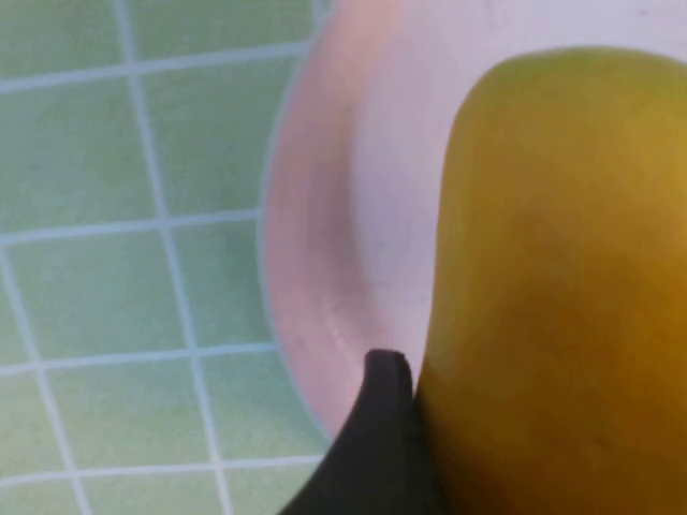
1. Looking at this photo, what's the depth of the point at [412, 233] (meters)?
0.170 m
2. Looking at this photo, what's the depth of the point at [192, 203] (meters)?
0.178 m
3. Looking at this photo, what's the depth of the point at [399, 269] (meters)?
0.174 m
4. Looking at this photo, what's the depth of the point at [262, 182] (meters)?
0.173 m
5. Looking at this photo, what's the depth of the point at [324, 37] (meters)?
0.154 m
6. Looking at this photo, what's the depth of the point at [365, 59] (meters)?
0.154 m
